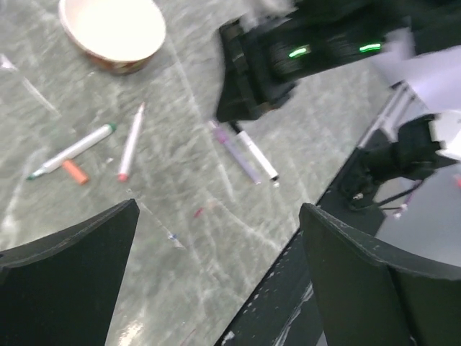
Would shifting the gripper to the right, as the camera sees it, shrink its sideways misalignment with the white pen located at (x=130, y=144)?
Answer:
no
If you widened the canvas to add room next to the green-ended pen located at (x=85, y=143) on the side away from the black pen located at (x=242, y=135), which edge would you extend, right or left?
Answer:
left
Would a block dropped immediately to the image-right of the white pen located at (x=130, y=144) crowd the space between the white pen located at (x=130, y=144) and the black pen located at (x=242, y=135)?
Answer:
yes
